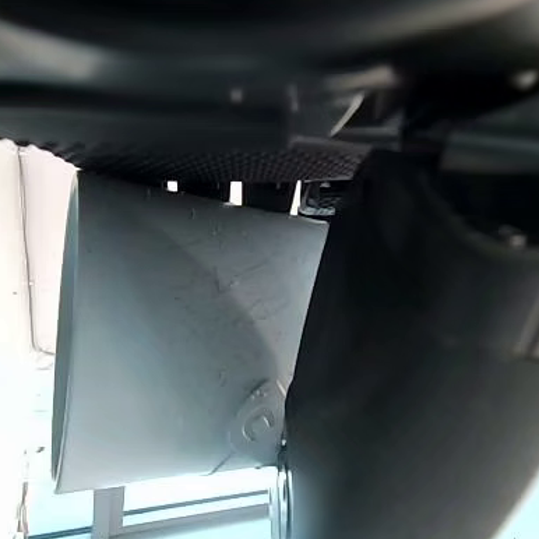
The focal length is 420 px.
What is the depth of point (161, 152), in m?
0.06
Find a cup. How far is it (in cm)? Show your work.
Pixel: (180, 345)
Edge pixels: (142, 479), (201, 199)
Size in pixels = √((201 − 142)² + (479 − 199)²) = 286 px
True size ≈ 6.0 cm
Distance = focal length × true size / size in pixels = 420 × 6.0 / 286 = 8.8 cm
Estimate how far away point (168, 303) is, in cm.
8.3
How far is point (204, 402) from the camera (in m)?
0.09
